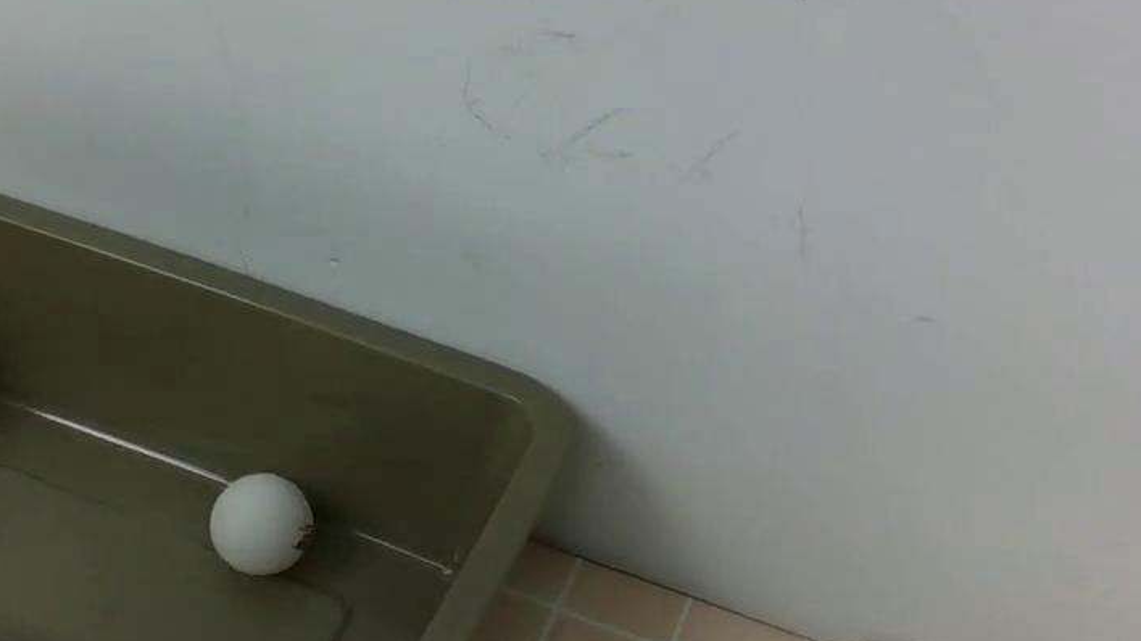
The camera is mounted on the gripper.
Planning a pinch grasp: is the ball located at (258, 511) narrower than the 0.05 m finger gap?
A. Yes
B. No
A. Yes
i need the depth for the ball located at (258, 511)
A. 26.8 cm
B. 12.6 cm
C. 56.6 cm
C. 56.6 cm
